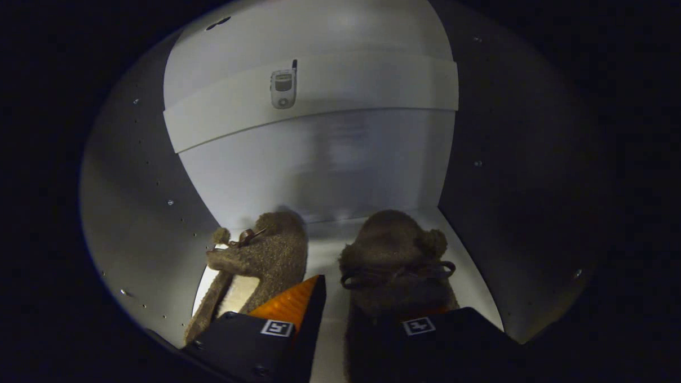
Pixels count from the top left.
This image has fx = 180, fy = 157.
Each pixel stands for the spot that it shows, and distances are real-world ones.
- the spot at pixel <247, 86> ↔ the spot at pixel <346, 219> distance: 22.1 centimeters
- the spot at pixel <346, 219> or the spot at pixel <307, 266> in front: the spot at pixel <307, 266>
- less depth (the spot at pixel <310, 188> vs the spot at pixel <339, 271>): the spot at pixel <339, 271>
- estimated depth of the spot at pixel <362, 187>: 21.8 centimeters
